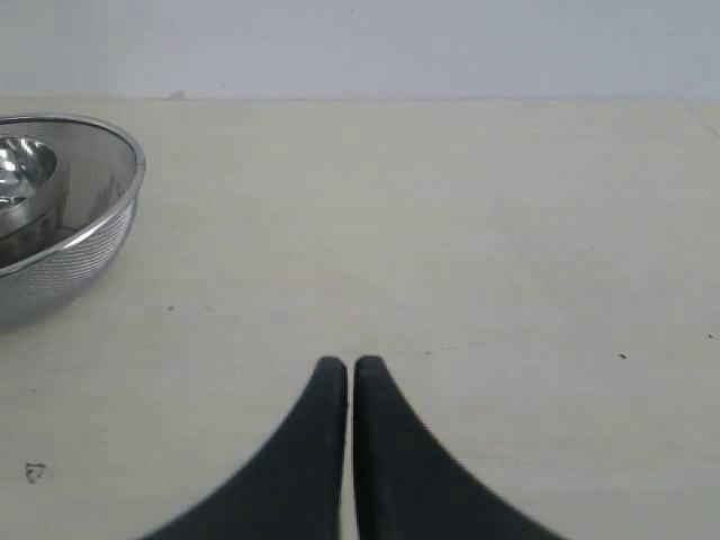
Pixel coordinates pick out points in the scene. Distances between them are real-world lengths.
**Work out how far the spot at pixel (376,96) is from the spot at pixel (665,52).**
approx 0.32 metres

**Work out how far the spot at pixel (385,275) is from the spot at pixel (647,498).**
approx 0.20 metres

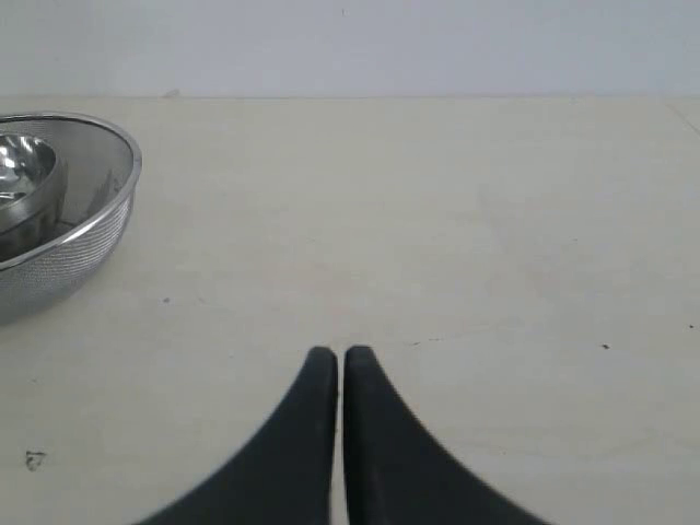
**Work out how far the spot at pixel (272,249) is from the spot at pixel (260,295).**
approx 0.05 metres

**Work out how far the spot at pixel (626,253) is from the spot at pixel (508,324).**
approx 0.13 metres

